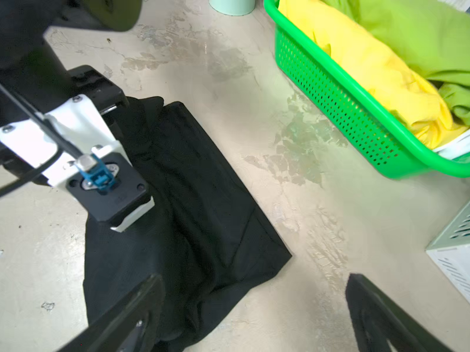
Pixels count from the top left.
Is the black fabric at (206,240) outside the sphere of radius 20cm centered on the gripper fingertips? No.
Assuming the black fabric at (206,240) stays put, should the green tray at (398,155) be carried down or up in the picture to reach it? down
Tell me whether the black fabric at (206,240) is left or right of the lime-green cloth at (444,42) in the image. left
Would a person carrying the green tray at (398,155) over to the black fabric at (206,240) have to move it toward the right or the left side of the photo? left
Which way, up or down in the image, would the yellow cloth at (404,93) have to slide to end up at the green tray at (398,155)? down
